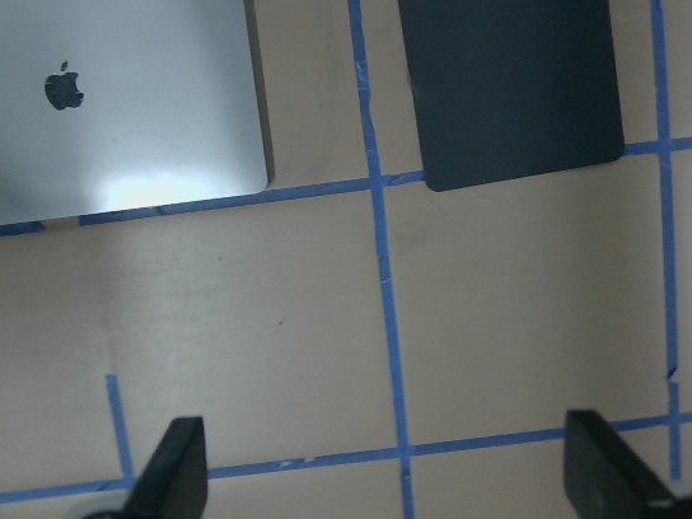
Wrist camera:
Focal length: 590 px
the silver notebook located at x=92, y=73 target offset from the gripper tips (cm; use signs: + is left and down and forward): [+21, -14, +32]
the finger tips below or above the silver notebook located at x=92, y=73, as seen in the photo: below
